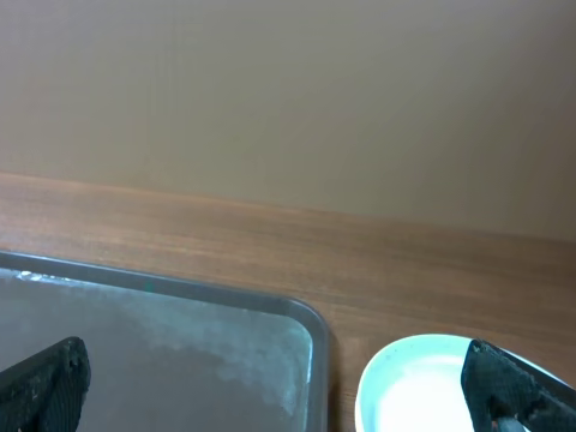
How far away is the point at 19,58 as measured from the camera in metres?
0.565

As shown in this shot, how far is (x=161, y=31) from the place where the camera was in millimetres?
533

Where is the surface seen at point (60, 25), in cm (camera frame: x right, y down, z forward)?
(-32.5, -27.2, 54.0)

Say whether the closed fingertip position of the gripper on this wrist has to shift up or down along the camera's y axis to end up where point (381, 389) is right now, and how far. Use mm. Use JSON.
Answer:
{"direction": "down", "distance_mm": 101}

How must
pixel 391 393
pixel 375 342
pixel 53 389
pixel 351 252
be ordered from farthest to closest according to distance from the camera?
pixel 351 252, pixel 375 342, pixel 391 393, pixel 53 389

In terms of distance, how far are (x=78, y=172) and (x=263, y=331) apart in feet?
1.524

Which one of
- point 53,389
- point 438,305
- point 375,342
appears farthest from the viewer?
point 438,305

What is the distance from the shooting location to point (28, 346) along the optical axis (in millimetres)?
318

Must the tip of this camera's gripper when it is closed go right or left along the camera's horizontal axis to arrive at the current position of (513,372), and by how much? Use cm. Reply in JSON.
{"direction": "right", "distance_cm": 4.7}

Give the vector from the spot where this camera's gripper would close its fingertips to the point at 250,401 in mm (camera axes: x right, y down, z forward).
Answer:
(-26, 107, 201)

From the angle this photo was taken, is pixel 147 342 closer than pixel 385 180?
Yes

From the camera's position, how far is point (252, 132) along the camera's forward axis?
1.924 feet

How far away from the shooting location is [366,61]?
530mm

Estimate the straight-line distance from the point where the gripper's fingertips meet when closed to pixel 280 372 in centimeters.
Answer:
24.9

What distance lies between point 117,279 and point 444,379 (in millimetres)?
325

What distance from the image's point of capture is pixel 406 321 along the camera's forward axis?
40.7 centimetres

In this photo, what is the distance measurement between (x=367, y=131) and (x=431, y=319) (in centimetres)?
28.4

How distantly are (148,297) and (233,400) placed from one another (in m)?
0.150

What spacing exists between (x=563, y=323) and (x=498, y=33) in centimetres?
36.2

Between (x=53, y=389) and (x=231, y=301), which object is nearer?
(x=53, y=389)

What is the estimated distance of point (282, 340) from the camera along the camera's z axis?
0.358 metres

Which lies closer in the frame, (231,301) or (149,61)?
(231,301)

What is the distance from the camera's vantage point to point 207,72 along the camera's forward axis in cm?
55.3

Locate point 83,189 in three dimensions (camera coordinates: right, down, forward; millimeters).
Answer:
(-333, -44, 621)

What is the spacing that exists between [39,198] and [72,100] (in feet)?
0.523

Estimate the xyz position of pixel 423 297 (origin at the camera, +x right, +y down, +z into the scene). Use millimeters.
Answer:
(154, 93, 449)

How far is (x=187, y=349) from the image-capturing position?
33.5cm
